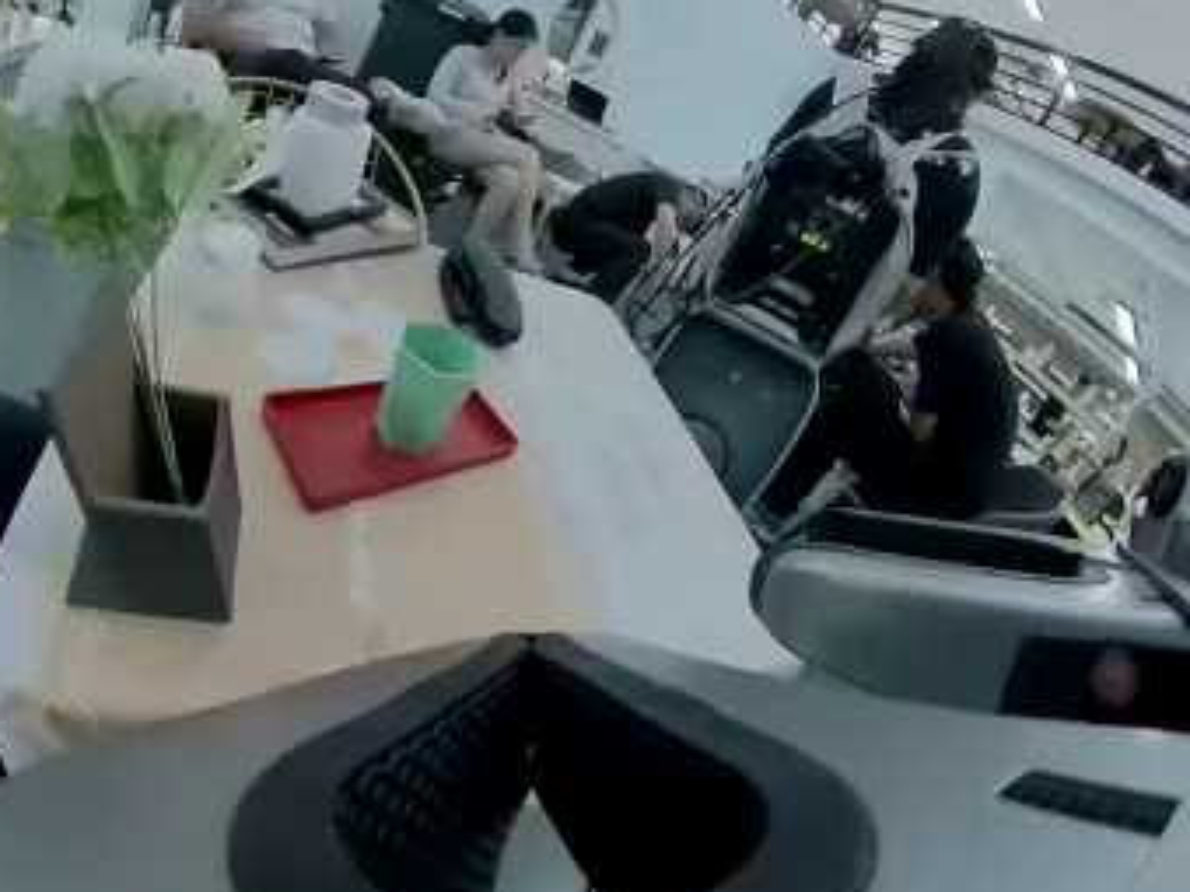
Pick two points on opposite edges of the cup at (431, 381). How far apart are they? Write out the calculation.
Actual size ≈ 10.5 cm
Endpoints: (408, 453), (451, 323)
Size in the image = √((451 − 408)² + (453 − 323)²) = 137 px
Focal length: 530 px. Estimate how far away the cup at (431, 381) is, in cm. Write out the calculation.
Depth = focal length × actual size / size in the image = 530 × 10.5 / 137 = 40.6 cm
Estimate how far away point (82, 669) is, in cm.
19.5
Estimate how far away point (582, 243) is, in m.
2.491
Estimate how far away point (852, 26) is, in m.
3.801
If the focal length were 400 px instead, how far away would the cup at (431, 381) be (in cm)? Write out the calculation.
Depth = focal length × actual size / size in the image = 400 × 10.5 / 137 = 30.7 cm
